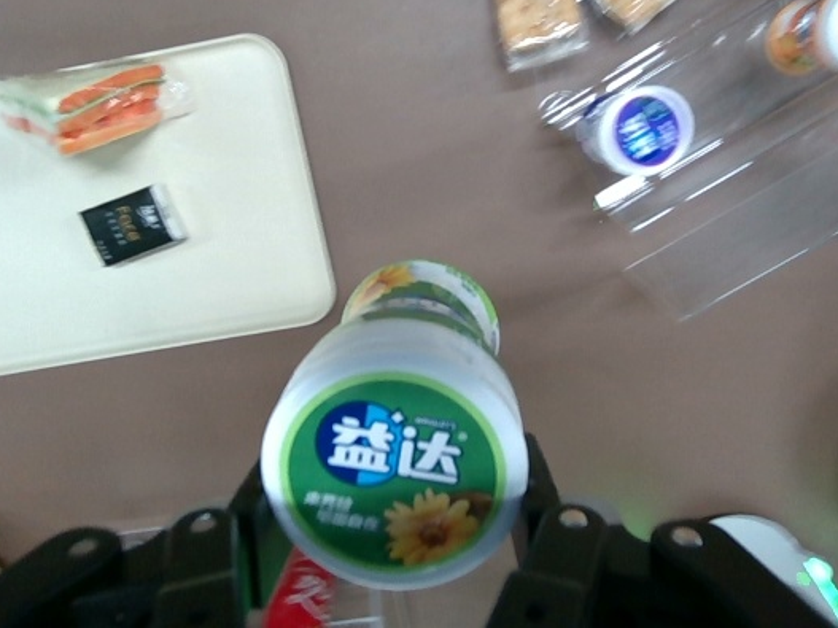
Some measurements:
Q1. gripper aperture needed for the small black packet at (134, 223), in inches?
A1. around 2.0in

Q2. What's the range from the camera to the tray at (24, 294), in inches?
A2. around 23.1in

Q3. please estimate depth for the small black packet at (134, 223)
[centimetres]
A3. around 54.1cm

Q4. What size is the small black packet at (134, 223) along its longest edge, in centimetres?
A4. around 7.3cm

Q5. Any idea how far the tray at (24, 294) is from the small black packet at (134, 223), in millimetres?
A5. around 154mm

